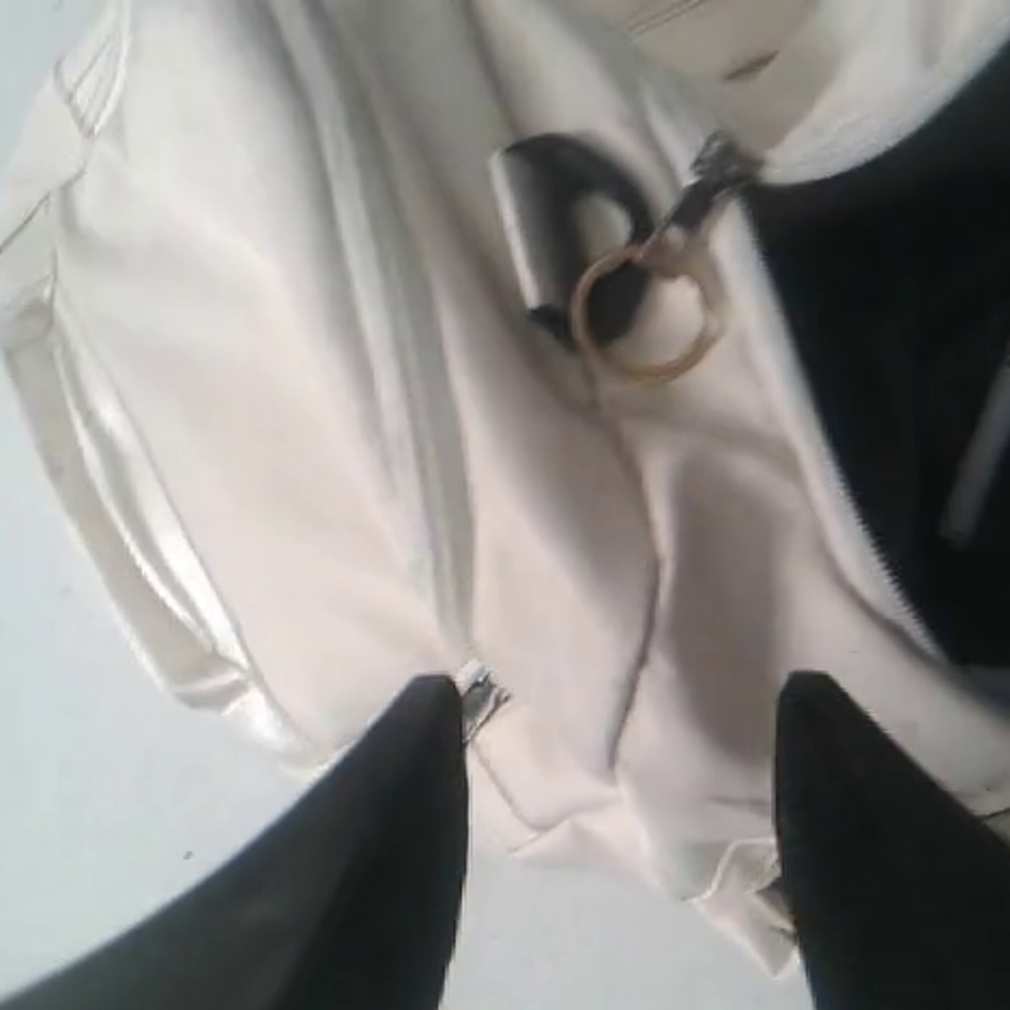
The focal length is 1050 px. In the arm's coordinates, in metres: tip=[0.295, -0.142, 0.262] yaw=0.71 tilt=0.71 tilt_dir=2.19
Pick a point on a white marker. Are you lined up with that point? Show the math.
White marker: pixel (993, 430)
Going straight down, the gripper lands at: (560, 806)
Gap right in the picture: about 0.157 m
Gap up in the picture: about 0.132 m
Picture right, in the arm's axes = (cos(yaw), sin(yaw)) = (cos(0.71), sin(0.71)) = (0.758, 0.652)
Picture up, in the arm's axes = (-sin(yaw), cos(yaw)) = (-0.652, 0.758)
Move = gap right * picture right + gap up * picture up = 0.157 * (0.758, 0.652) + 0.132 * (-0.652, 0.758) = (0.033, 0.202) m
Target = tip + move = (0.295, -0.142) + (0.033, 0.202) = (0.328, 0.060) m
Length of the move = sqrt(0.033^2 + 0.202^2) = 0.205 m
Lined up (within 0.02 m)? 0.205 >= 0.02, so no
